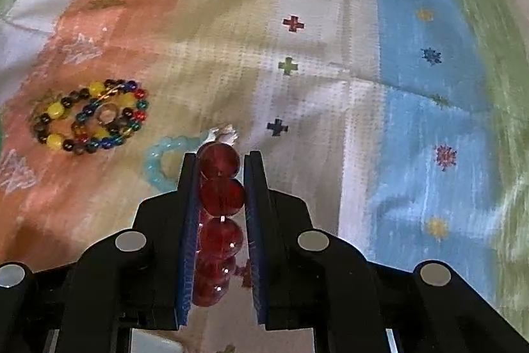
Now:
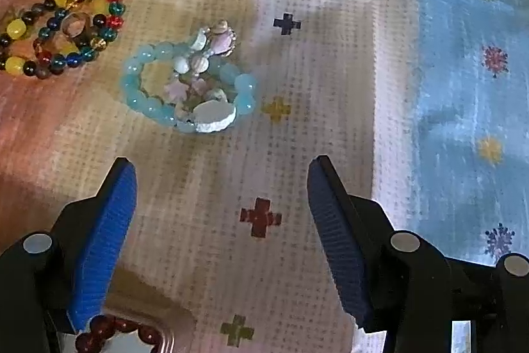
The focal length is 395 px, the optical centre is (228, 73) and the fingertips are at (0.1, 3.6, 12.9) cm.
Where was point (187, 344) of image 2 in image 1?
out of view
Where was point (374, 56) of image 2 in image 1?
[344, 155]
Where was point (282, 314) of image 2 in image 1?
[263, 343]
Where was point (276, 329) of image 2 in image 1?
out of view
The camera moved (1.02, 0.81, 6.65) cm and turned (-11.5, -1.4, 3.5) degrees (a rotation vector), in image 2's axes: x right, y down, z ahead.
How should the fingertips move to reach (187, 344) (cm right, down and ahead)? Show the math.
Match in image 1: out of view, so can't triangulate
Estimated depth: about 15.5 cm
Right of the camera: about -1.9 cm
Down from the camera: about 12.9 cm
Offset = (right, down, depth) - fingertips = (-1.9, 12.9, 15.5) - (0.1, 3.6, 12.9) = (-2.0, 9.3, 2.6) cm
Would closing now pinch that exact spot? no
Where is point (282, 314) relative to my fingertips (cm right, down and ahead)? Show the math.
Match in image 1: (263, 343)
Lens distortion: too large to triangulate
Estimated depth: about 15.6 cm
Right of the camera: about 2.5 cm
Down from the camera: about 11.1 cm
Offset = (right, down, depth) - fingertips = (2.5, 11.1, 15.6) - (0.1, 3.6, 12.9) = (2.4, 7.5, 2.7) cm
Would closing now pinch that exact spot? no
